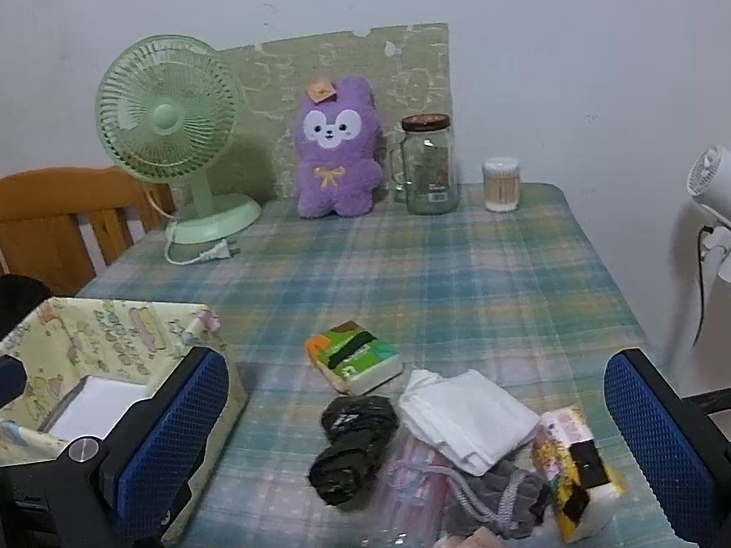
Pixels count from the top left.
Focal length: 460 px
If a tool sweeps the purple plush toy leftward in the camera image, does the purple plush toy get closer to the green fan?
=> yes
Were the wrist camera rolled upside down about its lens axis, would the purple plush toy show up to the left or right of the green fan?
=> left
